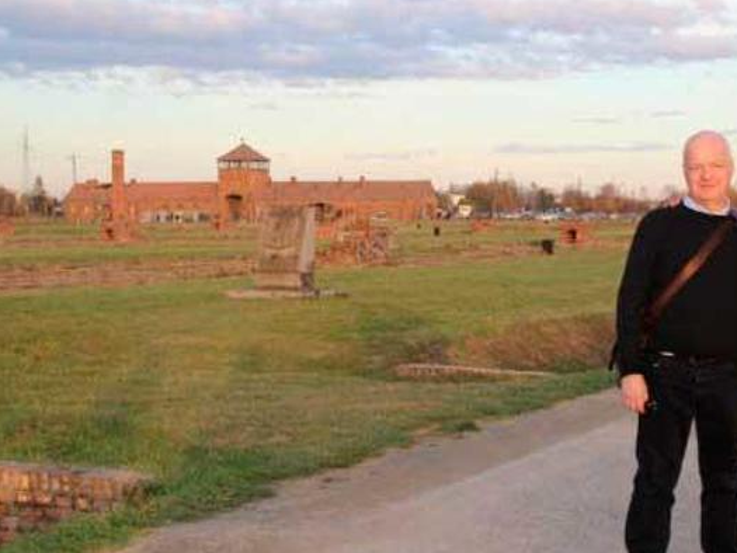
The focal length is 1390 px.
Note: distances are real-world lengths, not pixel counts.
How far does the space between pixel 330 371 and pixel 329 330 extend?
3501 millimetres

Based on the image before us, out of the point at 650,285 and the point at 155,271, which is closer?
the point at 650,285

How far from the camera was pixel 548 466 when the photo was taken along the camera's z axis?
345 inches

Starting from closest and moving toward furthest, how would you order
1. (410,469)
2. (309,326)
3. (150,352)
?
(410,469) < (150,352) < (309,326)

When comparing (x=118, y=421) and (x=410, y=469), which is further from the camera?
(x=118, y=421)

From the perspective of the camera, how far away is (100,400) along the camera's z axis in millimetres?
12370

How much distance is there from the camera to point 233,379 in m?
14.1

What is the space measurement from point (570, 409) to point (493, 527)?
4.69 meters

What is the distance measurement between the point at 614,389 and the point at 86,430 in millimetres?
4952

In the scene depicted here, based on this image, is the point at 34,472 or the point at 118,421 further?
the point at 118,421

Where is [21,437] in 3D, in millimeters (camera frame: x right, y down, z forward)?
(-2620, 1217, 10620)

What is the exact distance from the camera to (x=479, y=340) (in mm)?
18862

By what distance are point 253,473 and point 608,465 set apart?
7.35 feet

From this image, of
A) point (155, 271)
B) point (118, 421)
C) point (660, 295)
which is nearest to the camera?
point (660, 295)

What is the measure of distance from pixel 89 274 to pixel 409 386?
987 inches

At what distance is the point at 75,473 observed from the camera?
8596 millimetres

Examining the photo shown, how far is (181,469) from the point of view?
8834 mm

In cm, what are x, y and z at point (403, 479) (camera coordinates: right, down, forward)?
(21, 123, 839)

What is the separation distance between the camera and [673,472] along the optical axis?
210 inches

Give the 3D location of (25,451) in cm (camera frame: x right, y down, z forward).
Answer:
(-247, 126, 1015)

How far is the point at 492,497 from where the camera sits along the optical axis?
774cm

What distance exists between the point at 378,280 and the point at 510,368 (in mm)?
13817

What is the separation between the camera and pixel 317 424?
1047 centimetres
